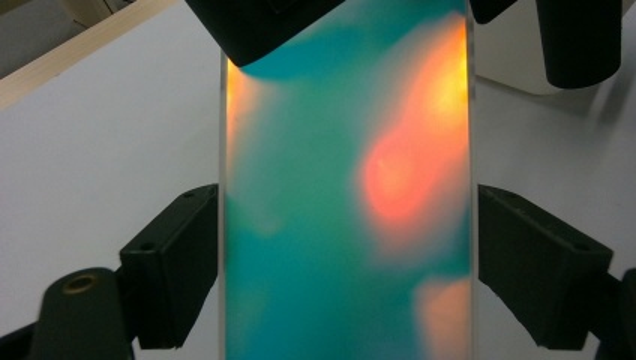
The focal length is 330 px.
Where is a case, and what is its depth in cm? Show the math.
Pixel: (345, 195)
Edges: (222, 180), (470, 180)
Size in pixels = 470 - 222 = 248 px
Physical size ≈ 6.0 cm
Depth = focal length * physical size / size in pixels = 330 * 6.0 / 248 = 8.0 cm
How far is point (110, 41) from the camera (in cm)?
37.5
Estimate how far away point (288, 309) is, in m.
0.076
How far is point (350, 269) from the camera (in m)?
0.076
